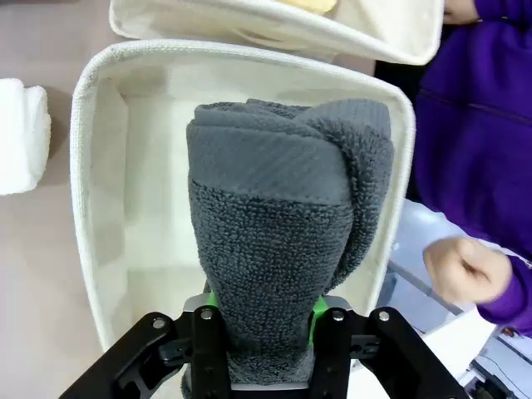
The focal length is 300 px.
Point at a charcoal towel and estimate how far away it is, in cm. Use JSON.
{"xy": [288, 180], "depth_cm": 8.5}
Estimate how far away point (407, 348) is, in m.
0.088
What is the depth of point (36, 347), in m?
0.249
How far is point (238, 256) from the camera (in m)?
0.096
